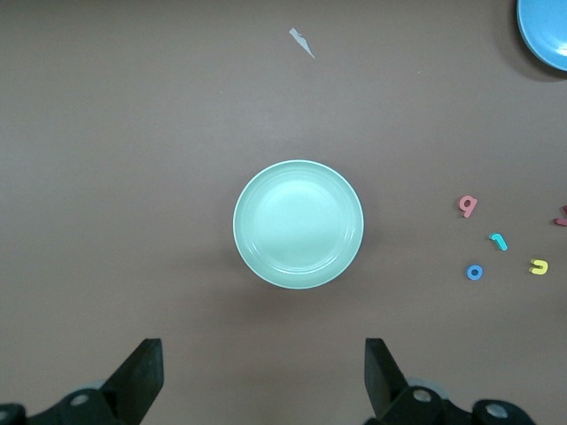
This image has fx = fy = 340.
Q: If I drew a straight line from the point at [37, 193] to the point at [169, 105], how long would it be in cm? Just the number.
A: 25.3
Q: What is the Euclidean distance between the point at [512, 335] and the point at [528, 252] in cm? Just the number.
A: 14.2
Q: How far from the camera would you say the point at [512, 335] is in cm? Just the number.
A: 57.3
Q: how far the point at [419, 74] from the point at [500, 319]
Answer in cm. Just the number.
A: 42.1
